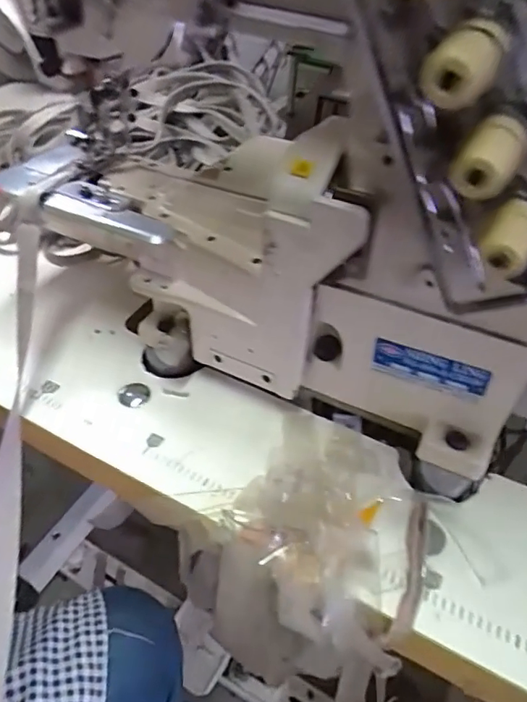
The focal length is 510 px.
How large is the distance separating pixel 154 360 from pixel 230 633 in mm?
206

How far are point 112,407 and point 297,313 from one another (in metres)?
0.162

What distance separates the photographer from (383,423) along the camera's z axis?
0.366m

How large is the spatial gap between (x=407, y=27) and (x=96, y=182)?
266mm

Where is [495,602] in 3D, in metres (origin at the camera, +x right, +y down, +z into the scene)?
(0.132, 0.143, 0.289)

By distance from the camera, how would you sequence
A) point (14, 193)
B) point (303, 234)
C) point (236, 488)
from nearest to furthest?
point (303, 234), point (236, 488), point (14, 193)

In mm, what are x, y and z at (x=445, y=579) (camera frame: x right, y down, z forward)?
(106, 134, 298)

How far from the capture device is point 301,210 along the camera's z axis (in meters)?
0.266

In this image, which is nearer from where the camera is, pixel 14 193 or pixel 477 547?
pixel 477 547

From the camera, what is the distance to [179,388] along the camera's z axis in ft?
1.303

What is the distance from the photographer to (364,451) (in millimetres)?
358

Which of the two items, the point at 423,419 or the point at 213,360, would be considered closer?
the point at 423,419

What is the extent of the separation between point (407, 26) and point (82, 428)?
0.310m

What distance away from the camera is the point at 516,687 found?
26.2 cm

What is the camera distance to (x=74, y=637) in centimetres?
41.9

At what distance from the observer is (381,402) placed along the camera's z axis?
355mm

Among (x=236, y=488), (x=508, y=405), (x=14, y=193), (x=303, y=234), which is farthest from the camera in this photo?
(x=14, y=193)

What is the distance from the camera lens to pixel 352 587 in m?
0.293

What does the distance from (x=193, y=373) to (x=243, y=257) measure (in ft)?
0.410

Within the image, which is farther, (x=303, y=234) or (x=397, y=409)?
(x=397, y=409)

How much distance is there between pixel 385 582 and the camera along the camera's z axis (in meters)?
0.293

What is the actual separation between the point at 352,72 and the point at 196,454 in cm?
25.4

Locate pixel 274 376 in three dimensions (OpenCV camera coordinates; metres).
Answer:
(0.008, 0.018, 0.360)
